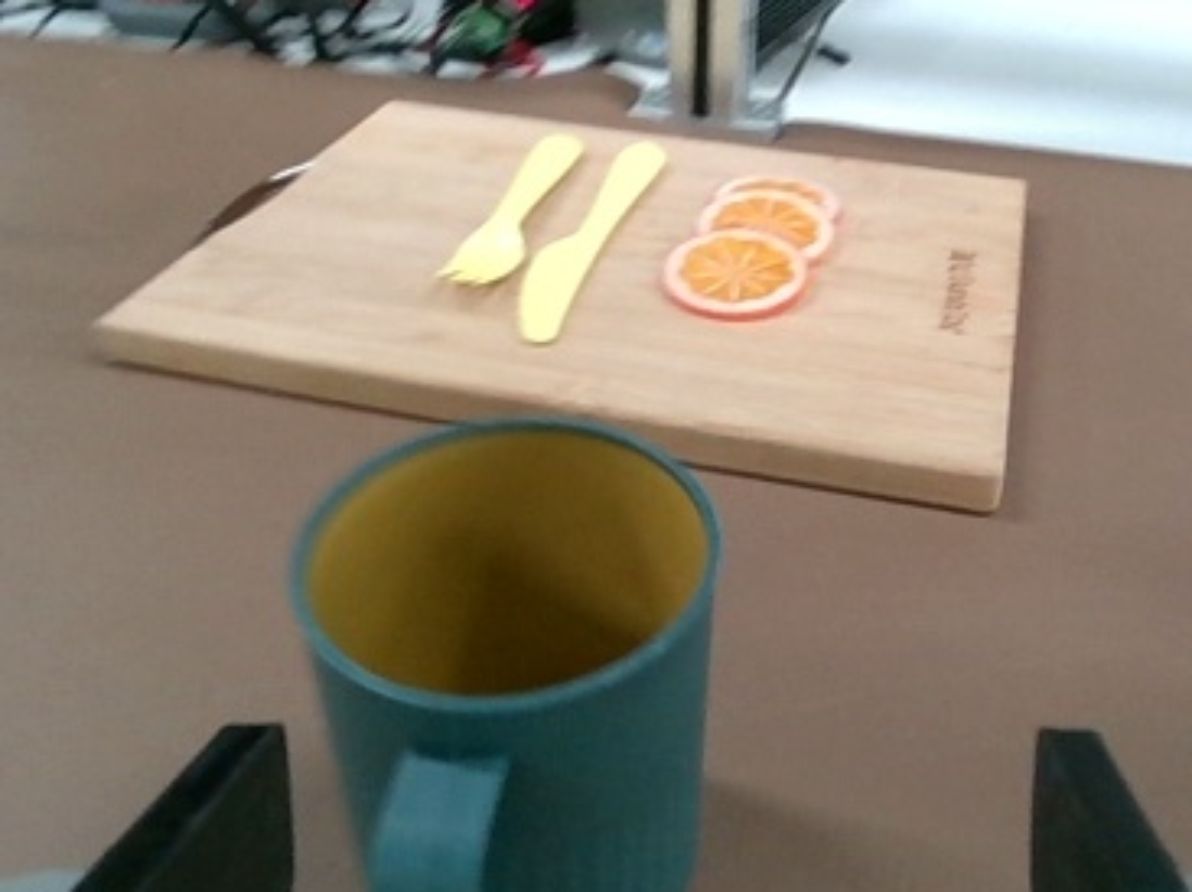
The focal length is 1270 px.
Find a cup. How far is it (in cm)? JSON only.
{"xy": [503, 587], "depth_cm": 28.7}
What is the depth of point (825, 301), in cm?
49.0
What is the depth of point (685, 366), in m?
0.45
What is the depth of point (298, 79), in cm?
72.6
